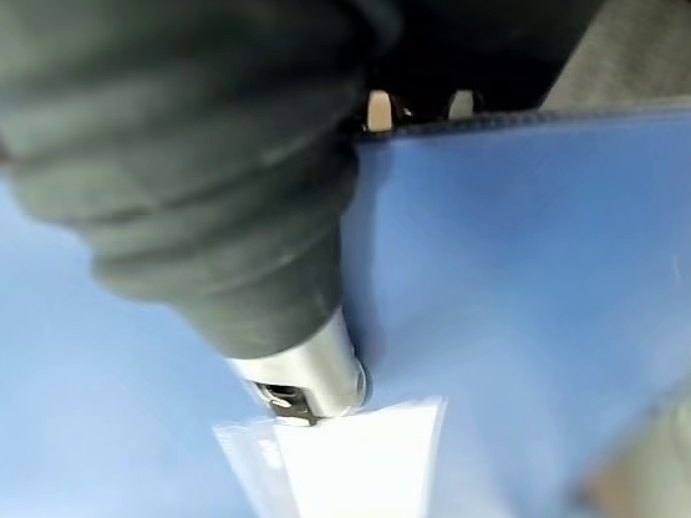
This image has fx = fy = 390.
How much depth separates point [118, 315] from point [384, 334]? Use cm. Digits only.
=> 3.1
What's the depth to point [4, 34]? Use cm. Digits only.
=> 8.0
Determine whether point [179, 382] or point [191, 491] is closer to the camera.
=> point [179, 382]
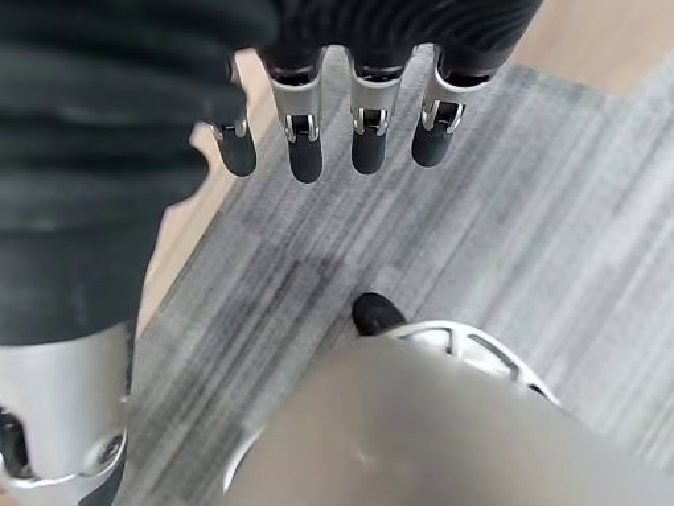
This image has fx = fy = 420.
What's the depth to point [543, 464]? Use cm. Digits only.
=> 14.7
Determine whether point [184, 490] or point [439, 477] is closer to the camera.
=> point [439, 477]
